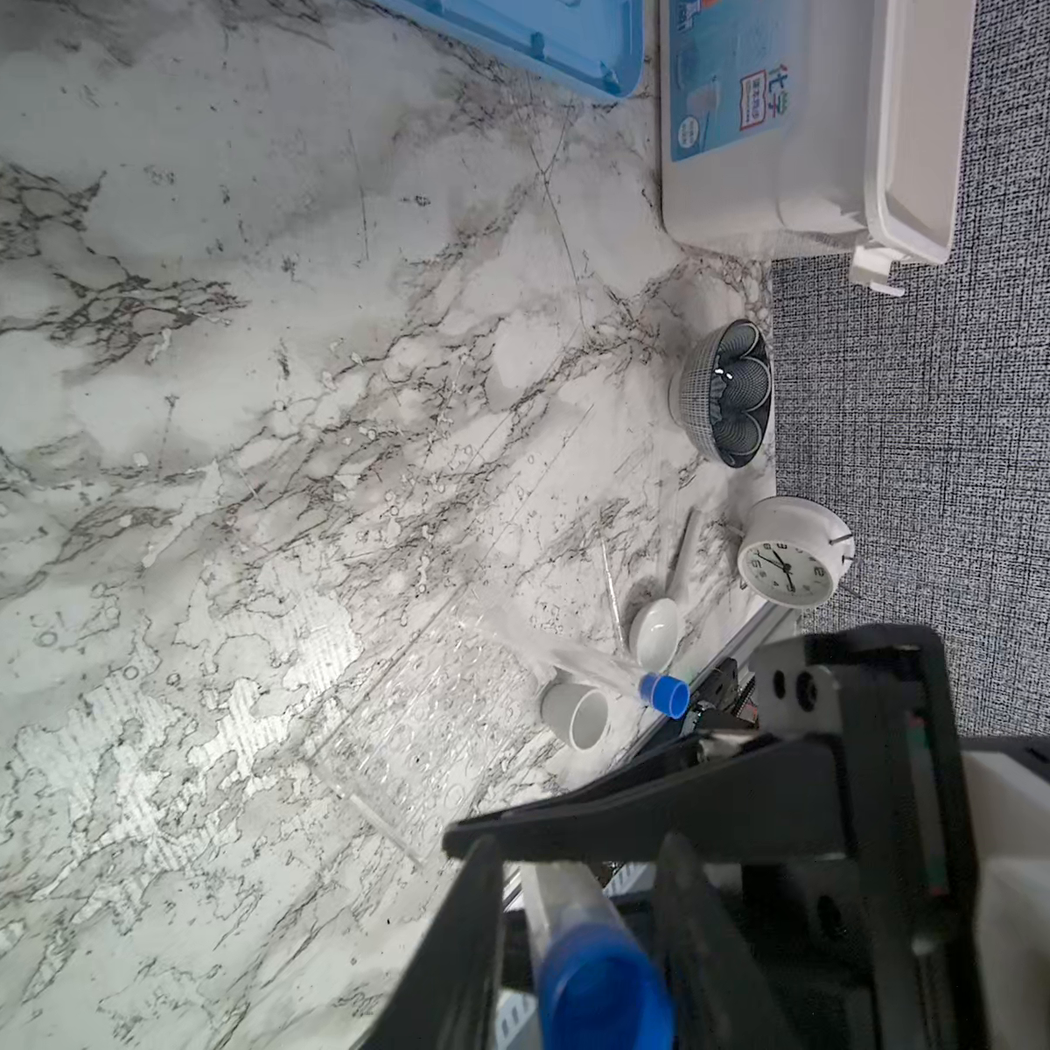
**Flicking between left and right images of a stereo camera here, which would appear to jump more: the blue cap at (598,990) or the white alarm clock?**
the blue cap

**Compared with the white alarm clock, does the blue cap at (598,990) need the focus ring turned more toward minimum focus?**
yes

**If the photo is cropped starting at the upper edge, would the white pestle be removed before the blue cap at (598,990)?**
yes

**If the arm was aimed at the blue cap at (598,990) but stopped at the white alarm clock, on which side of its target did it miss, right or left?**
right

**For someone standing in front of the camera and facing it, is the white alarm clock to their left or right?**
left

**If you slide a sheet of paper up over the printed photo from its bottom edge, which of the blue cap at (598,990) or the white alarm clock gets hidden first?**
the blue cap

